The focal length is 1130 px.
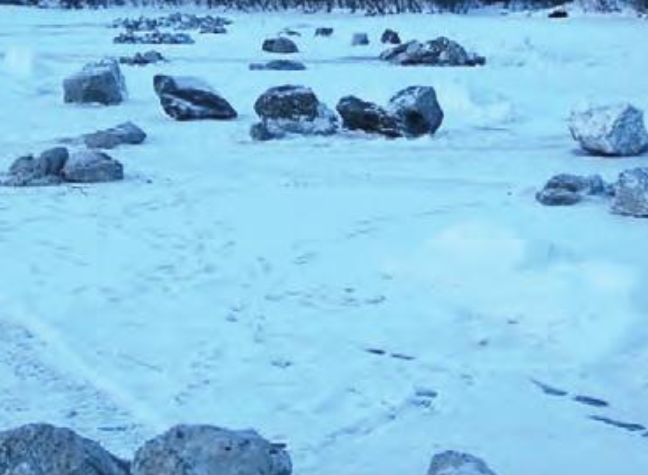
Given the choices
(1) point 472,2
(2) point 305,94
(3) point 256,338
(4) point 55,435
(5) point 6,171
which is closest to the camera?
(4) point 55,435

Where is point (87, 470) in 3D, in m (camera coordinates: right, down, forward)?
(-0.84, 0.83, 3.99)

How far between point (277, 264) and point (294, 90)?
744 centimetres

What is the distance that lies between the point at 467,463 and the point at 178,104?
13.2 metres

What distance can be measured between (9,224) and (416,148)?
18.8ft

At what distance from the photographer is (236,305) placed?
7.39m

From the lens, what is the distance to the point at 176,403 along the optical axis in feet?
19.0

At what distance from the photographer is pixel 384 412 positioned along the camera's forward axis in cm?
575

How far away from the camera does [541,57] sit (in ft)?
79.6

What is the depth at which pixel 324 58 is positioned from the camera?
26.2m

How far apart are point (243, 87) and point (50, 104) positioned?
3.76m

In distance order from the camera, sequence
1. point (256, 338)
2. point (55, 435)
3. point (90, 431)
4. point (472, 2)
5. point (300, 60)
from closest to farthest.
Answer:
1. point (55, 435)
2. point (90, 431)
3. point (256, 338)
4. point (300, 60)
5. point (472, 2)

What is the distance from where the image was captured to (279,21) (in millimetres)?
44516

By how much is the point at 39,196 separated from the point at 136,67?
14.1 meters

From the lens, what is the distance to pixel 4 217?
389 inches

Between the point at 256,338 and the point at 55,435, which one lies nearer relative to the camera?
the point at 55,435

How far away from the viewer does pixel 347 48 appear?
29.7 meters

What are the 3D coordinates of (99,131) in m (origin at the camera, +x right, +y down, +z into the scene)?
(-2.96, -1.41, 14.76)

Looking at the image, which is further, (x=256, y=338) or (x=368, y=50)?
(x=368, y=50)

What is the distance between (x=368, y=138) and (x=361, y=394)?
29.3 ft

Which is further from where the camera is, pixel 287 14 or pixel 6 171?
pixel 287 14

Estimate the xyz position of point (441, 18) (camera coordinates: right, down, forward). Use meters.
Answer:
(4.20, -7.90, 41.14)

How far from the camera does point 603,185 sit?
416 inches
